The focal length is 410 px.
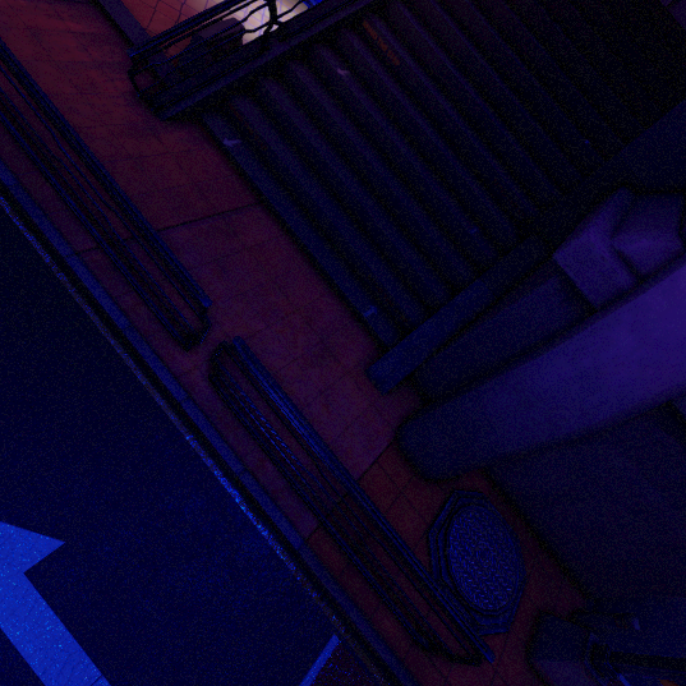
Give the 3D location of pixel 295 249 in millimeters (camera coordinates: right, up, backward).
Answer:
(-897, 1769, -7911)

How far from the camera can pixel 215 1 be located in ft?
34.4

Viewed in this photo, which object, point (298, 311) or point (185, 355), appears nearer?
point (185, 355)

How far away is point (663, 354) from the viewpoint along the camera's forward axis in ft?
13.7

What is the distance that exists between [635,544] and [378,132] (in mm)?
8882

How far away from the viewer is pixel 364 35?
29.9 ft

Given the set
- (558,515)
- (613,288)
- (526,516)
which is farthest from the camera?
(526,516)

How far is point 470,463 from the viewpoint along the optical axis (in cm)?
607

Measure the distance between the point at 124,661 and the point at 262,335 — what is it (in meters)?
4.30

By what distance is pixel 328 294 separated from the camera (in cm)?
781

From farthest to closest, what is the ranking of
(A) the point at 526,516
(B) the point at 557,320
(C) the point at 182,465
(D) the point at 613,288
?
(A) the point at 526,516, (B) the point at 557,320, (C) the point at 182,465, (D) the point at 613,288

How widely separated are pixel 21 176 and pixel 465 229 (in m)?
7.39

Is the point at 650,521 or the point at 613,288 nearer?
the point at 613,288

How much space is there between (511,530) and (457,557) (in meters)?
1.55

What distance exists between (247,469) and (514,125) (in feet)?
29.6

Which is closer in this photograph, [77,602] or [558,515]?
[77,602]

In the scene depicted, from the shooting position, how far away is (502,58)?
9.26 m

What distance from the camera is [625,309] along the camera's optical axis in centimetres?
438

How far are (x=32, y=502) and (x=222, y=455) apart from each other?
6.62 feet

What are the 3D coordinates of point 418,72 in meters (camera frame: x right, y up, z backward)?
(1.62, 5.76, -8.89)

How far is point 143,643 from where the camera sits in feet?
14.0

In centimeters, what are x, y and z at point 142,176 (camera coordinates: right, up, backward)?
(-329, 271, -689)

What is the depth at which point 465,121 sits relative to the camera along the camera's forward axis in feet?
29.5
